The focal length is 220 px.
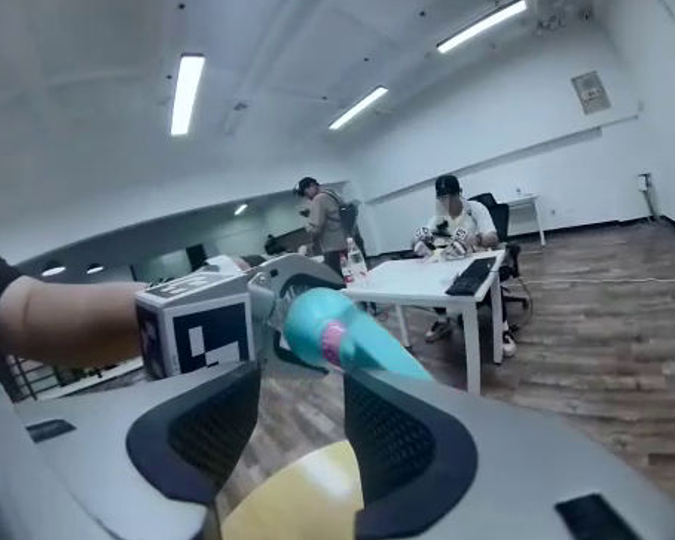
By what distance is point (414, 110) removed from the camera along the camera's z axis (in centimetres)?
409.4

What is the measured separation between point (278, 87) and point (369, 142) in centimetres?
283.0

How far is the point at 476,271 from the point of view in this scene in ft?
3.597

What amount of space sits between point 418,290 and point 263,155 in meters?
4.507

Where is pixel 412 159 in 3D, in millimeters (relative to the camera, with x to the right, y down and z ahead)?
(1737, -2418, 4631)

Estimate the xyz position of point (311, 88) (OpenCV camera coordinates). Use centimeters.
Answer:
(-37.1, -322.0, 324.5)

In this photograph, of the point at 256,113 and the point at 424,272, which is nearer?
the point at 424,272

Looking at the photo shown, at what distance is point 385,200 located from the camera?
5.628 m

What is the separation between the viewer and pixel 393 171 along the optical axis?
507.8 cm

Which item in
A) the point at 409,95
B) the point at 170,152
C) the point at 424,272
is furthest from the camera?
the point at 409,95

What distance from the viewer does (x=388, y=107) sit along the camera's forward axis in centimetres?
431.2

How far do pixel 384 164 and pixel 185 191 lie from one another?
4.480 m

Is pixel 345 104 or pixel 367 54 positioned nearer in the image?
pixel 367 54

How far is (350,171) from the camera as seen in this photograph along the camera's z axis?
5.917 metres

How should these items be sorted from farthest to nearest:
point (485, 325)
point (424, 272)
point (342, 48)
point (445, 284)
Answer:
point (342, 48) → point (485, 325) → point (424, 272) → point (445, 284)

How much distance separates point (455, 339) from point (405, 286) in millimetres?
1085

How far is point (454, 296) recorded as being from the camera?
0.981 m

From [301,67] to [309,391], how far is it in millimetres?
4272

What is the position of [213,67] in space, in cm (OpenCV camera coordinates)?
(-161.0, -275.9, 205.2)

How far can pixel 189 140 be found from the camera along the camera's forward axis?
320.7 centimetres

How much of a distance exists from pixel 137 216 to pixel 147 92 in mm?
2012

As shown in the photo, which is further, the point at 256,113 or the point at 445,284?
the point at 256,113

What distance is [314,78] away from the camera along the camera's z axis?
9.852 ft
